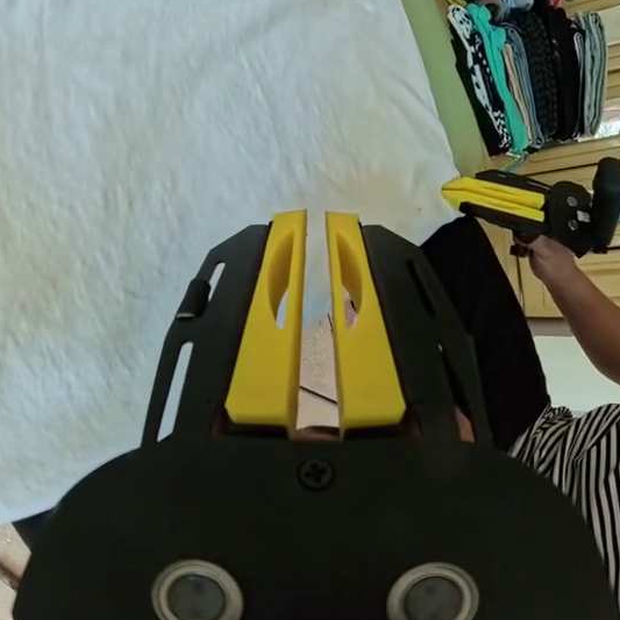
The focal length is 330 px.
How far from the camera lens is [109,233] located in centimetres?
17.1

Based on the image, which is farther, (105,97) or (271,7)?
(271,7)

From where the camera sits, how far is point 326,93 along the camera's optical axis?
11.09 inches

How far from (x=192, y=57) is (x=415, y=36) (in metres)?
0.48

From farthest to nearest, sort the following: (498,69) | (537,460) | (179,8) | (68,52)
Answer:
1. (498,69)
2. (537,460)
3. (179,8)
4. (68,52)

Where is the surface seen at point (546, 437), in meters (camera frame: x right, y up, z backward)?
(0.343, -0.213, -0.407)

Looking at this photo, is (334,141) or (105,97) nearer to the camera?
(105,97)

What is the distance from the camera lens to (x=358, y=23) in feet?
1.01

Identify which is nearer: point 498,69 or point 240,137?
point 240,137

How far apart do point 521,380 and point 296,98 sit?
0.49m

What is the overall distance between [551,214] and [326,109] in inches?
9.96

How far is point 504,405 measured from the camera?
0.43 metres

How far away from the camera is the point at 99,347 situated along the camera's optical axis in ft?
0.56

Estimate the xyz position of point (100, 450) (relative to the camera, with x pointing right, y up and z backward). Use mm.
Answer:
(-124, -92, -171)

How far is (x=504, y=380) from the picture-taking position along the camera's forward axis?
0.44 meters

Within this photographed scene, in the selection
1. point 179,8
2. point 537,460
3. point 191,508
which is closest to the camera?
point 191,508

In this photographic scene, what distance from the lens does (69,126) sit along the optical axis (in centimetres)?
14.4

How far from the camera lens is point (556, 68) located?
2.294ft

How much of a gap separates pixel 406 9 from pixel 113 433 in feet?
2.39

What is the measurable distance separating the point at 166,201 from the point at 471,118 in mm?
709

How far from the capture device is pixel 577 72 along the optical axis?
26.42 inches

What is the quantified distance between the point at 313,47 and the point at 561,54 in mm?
1103

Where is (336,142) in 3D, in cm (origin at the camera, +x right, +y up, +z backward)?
(2.7, 16.5, -29.5)
